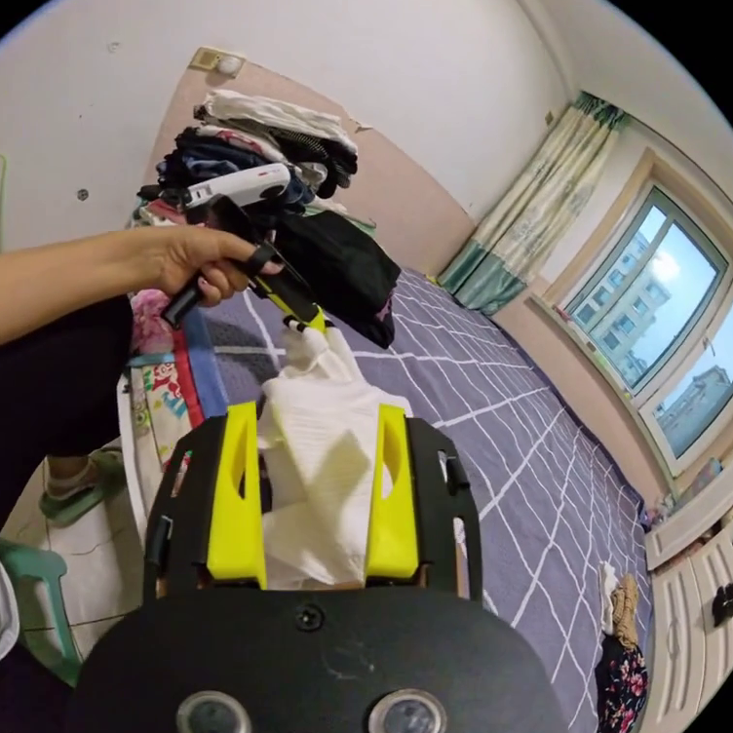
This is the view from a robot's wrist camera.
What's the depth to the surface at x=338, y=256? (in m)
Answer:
0.56m
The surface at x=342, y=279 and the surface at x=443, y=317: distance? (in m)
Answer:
0.79m
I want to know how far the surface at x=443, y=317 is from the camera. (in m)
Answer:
1.24m
